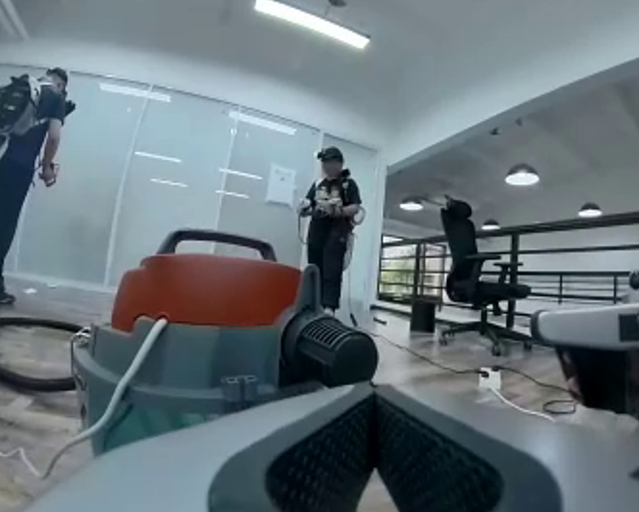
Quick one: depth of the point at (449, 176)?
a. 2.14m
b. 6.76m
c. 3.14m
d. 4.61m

b

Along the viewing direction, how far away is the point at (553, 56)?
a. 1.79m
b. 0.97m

a

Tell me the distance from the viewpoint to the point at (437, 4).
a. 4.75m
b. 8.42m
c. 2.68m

c

